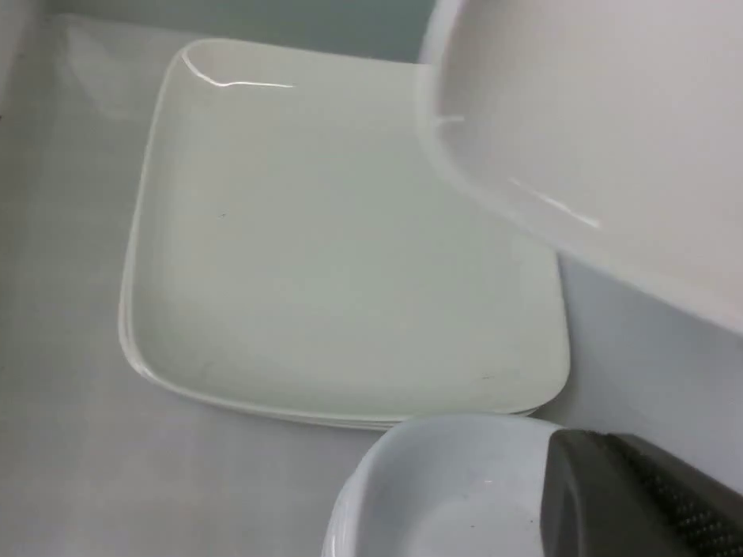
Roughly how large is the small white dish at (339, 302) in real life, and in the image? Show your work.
Physical size ≈ 24.1 cm
Edges: (134, 213), (558, 269)
Apparent size = √((558 - 134)² + (269 - 213)²) = 428 px
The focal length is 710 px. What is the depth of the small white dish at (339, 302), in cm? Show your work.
Distance from the camera = focal length · physical size / apparent size = 710 · 24.1 / 428 = 40.0 cm
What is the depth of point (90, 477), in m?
0.348
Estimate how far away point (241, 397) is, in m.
0.350
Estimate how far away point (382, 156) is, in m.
0.443
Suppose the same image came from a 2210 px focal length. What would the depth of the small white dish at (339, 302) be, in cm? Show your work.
Distance from the camera = focal length · physical size / apparent size = 2210 · 24.1 / 428 = 124.4 cm
